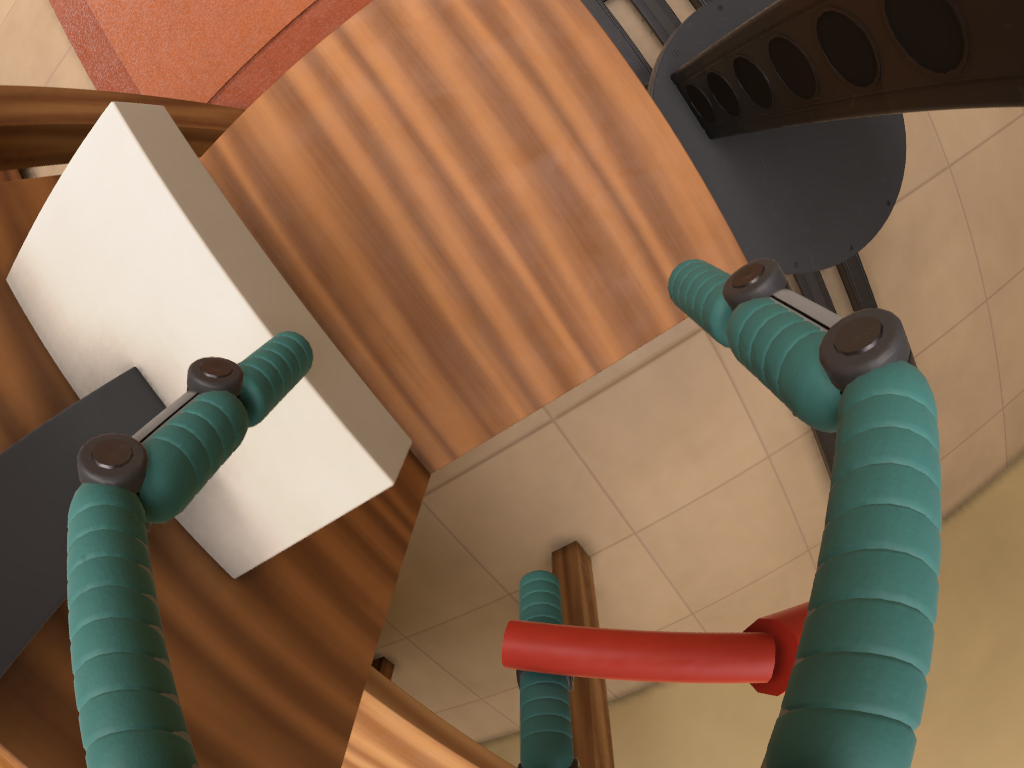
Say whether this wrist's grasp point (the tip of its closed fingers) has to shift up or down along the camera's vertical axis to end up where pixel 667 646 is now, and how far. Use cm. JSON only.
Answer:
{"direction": "down", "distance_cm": 6.3}

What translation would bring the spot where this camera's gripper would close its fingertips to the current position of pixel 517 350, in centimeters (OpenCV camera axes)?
(0.8, -4.6, 35.8)

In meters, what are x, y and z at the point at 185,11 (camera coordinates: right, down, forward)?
(-0.675, -0.770, 0.740)

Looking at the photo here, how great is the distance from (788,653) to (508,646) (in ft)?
0.275

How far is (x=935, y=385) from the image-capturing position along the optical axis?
1.004m

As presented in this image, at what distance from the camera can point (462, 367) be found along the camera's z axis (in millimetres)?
534

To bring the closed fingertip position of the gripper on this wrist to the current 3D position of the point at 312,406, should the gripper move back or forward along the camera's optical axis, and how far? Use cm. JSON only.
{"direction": "forward", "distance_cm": 6.2}

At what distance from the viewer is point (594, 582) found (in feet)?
4.068

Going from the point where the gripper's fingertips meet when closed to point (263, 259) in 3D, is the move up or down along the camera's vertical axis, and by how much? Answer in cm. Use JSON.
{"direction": "up", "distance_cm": 7.6}

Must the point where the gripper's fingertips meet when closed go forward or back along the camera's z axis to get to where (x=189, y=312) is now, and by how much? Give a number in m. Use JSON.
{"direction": "forward", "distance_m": 0.046}

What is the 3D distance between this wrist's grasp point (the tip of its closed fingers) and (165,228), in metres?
0.181

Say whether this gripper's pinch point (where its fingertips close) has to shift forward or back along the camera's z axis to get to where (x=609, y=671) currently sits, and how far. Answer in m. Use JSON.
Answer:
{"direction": "back", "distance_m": 0.031}

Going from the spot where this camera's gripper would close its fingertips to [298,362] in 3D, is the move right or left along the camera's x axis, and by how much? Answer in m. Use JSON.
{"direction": "left", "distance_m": 0.060}

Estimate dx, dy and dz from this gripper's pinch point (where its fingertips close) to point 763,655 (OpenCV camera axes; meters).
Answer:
(0.075, 0.066, -0.041)

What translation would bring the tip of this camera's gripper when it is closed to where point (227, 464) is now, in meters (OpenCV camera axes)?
(-0.146, 0.029, 0.077)

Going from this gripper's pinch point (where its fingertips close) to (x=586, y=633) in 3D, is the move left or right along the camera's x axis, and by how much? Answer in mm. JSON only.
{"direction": "right", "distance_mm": 24}

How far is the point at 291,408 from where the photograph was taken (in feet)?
0.752

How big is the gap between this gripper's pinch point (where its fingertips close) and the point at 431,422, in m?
0.403
